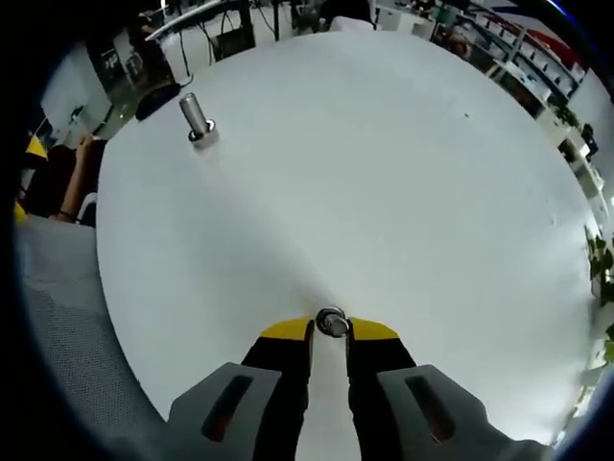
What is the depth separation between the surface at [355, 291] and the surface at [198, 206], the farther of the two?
0.023 m
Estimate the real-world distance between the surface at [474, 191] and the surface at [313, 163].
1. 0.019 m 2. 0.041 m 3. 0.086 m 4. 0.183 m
4. 0.183 m
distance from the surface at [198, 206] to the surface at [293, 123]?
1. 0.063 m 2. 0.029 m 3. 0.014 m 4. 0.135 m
4. 0.135 m
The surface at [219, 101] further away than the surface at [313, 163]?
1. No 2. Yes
2. Yes
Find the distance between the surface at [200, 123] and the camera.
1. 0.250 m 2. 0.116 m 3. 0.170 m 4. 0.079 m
3. 0.170 m
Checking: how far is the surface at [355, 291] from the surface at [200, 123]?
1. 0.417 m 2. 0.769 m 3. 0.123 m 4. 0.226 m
4. 0.226 m
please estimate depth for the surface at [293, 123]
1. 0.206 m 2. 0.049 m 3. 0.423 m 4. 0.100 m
1. 0.206 m
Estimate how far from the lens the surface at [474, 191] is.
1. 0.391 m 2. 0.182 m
2. 0.182 m
